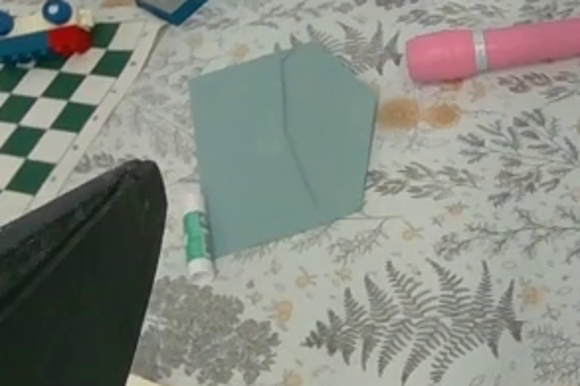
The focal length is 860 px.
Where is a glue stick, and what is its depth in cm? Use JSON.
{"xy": [198, 246], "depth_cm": 68.1}
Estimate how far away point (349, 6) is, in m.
0.875
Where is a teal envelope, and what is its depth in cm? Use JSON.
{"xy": [280, 107], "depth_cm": 78.8}
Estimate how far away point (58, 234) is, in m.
0.108
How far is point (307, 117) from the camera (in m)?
0.773
